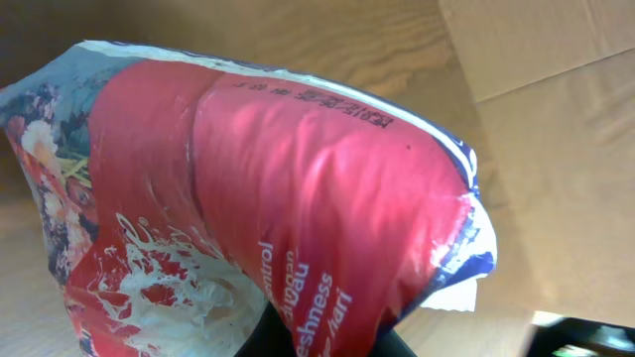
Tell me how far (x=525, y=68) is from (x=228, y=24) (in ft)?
1.46

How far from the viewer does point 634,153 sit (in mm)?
441

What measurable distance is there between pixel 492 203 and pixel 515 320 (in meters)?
0.19

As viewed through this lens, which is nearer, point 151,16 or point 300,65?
point 151,16

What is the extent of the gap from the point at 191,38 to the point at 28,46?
103 millimetres

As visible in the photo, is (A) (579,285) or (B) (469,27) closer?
(B) (469,27)

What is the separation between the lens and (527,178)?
54.2cm

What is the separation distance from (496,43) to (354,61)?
0.28m

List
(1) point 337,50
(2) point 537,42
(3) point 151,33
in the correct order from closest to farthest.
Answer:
(3) point 151,33 < (1) point 337,50 < (2) point 537,42

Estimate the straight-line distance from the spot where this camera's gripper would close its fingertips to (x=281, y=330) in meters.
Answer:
0.03

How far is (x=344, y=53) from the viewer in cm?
36.6

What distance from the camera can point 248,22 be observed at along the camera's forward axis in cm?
29.1

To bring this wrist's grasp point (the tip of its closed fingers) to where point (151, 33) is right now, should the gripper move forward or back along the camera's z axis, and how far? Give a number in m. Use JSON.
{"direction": "forward", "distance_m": 0.141}

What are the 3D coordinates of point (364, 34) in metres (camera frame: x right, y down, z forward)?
(0.061, -0.176, 0.395)

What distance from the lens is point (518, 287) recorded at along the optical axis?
541 mm

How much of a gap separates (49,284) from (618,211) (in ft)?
2.21

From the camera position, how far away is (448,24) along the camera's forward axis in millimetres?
532

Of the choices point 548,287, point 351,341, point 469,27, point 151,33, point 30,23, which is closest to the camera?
point 351,341

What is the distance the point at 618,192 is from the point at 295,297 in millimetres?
601

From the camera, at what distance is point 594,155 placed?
470 mm

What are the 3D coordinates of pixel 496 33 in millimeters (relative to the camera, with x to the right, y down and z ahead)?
(280, -221, 491)

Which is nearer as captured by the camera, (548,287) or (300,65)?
(300,65)

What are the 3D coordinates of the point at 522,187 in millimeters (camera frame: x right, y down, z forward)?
(360, 19, 554)

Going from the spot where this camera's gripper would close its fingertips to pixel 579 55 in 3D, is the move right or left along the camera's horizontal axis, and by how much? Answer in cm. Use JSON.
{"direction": "right", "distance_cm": 36.2}

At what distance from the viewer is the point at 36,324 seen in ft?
0.56

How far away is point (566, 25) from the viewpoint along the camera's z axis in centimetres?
43.2

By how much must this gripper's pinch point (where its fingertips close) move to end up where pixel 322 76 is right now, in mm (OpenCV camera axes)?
(9, -140, 243)
